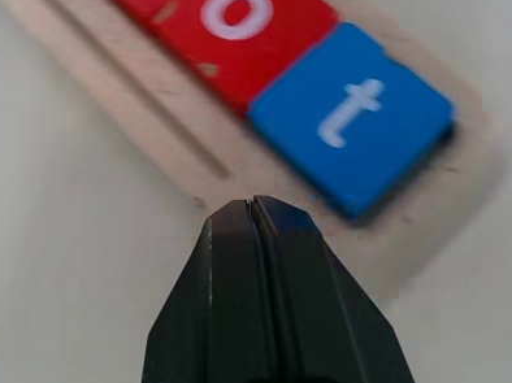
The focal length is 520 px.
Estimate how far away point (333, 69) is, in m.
0.113
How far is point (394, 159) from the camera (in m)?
0.107
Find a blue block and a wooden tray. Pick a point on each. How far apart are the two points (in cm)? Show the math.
Blue block: at (350, 114), depth ≈ 11.0 cm
Wooden tray: at (213, 157), depth ≈ 11.7 cm
Gap across the image ≈ 3.1 cm
Depth gap = 11.7 − 11.0 = 0.7 cm
Distance = √(gap across the image² + depth gap²) = √(3.1² + 0.7²) = 3.2 cm
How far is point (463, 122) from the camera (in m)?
0.112
